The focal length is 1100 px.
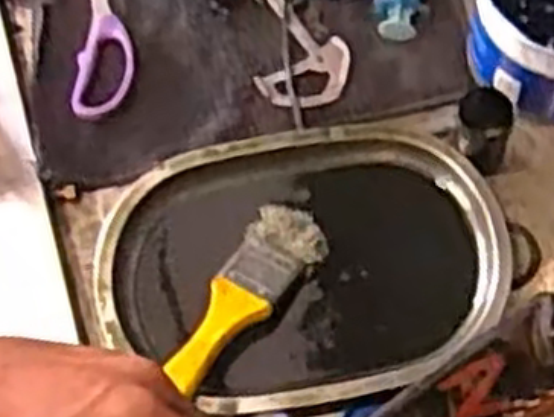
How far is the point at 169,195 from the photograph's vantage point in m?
0.633

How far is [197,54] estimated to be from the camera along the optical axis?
665 millimetres

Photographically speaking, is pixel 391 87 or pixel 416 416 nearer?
pixel 416 416

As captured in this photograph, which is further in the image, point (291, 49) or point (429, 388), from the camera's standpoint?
point (291, 49)

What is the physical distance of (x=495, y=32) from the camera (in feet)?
1.955

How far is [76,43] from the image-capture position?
675 mm

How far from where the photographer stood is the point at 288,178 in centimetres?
64.7

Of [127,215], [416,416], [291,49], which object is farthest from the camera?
[291,49]

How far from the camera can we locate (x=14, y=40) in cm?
69.1

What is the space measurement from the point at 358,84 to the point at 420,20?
59 millimetres

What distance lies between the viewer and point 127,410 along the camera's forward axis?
396mm

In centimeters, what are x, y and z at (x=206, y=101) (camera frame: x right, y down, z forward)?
(-4.2, -6.4, 65.8)

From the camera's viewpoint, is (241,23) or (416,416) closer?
(416,416)

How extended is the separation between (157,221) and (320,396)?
0.140m

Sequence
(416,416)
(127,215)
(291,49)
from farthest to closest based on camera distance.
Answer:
(291,49)
(127,215)
(416,416)

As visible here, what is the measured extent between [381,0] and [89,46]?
180 mm

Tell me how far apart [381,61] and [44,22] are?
0.208 meters

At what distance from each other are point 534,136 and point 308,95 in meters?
0.141

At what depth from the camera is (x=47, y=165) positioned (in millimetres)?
643

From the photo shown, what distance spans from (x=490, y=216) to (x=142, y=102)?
21.9 cm

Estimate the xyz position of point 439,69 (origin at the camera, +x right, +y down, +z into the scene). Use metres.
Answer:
(0.100, -0.086, 0.674)

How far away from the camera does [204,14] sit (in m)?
0.677

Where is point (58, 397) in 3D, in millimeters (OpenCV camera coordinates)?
(-78, 68, 400)
